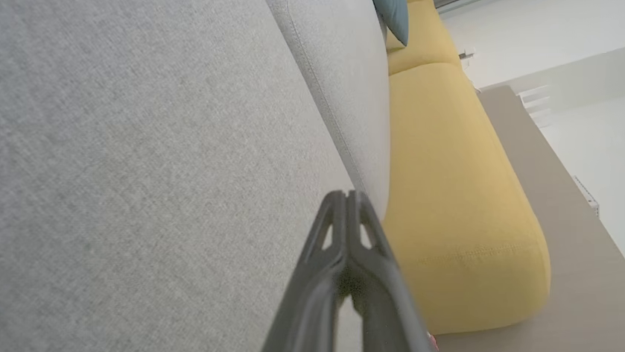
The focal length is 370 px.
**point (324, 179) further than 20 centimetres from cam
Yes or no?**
Yes.

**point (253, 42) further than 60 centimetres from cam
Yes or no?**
No.

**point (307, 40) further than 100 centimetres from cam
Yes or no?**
No.

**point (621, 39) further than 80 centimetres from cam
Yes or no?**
Yes.

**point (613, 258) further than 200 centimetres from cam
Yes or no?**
No.

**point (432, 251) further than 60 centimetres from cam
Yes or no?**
Yes.

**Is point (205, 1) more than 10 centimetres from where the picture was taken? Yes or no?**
Yes.

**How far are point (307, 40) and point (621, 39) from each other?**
Around 200.9 centimetres, point to point.

